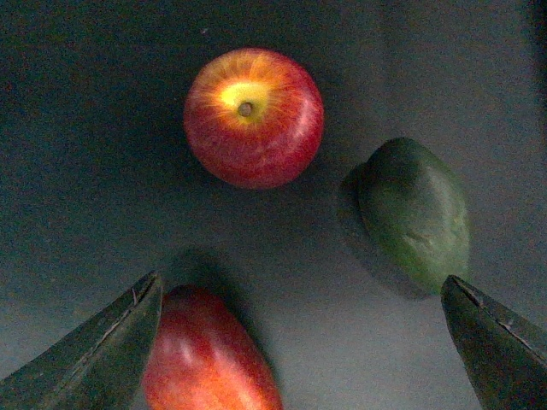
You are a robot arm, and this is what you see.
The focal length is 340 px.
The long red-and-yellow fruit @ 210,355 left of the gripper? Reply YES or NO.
YES.
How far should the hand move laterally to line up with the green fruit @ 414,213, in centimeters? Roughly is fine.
Roughly 7 cm right.
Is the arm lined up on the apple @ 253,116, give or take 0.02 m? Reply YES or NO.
NO.
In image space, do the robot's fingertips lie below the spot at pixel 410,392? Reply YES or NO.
NO.
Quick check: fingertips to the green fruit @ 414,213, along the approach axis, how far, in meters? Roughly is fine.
About 0.08 m, forward only.
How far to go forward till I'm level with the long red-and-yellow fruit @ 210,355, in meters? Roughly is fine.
Around 0.04 m to go.
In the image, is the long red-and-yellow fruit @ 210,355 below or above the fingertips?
In the image, the long red-and-yellow fruit @ 210,355 is below the fingertips.
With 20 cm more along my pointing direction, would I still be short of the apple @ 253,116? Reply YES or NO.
NO.
